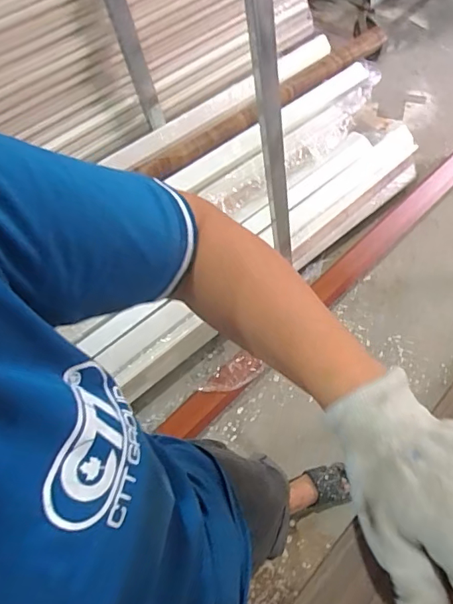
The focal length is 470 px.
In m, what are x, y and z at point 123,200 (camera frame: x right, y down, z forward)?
(-0.055, -0.060, 0.299)

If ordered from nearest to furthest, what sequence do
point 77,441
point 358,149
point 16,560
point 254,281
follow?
point 16,560, point 77,441, point 254,281, point 358,149

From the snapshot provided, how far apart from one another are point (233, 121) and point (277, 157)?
15.74 inches

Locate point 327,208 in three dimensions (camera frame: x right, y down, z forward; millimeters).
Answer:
(365, -317, 1556)

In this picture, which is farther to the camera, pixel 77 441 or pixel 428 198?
pixel 428 198

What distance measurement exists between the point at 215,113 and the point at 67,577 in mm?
1528

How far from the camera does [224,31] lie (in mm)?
1587

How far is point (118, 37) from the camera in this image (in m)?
1.377

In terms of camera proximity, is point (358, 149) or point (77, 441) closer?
point (77, 441)

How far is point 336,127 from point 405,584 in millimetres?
1600

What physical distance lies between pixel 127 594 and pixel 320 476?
1.047m

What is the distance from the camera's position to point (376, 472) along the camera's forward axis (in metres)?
0.226

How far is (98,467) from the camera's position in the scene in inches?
9.88

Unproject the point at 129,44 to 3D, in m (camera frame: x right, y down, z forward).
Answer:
(-0.243, -0.718, 1.405)

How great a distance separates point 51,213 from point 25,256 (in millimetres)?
26

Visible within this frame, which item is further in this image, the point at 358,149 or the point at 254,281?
the point at 358,149

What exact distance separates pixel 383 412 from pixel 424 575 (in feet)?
0.259

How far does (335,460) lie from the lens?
4.100ft

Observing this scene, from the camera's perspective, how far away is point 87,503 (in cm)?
24.5

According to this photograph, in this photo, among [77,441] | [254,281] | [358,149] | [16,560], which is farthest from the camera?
[358,149]

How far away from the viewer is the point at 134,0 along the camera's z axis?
1.340m

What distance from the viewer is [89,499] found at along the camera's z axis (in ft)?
0.809

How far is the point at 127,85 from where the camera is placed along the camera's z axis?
148.6 centimetres
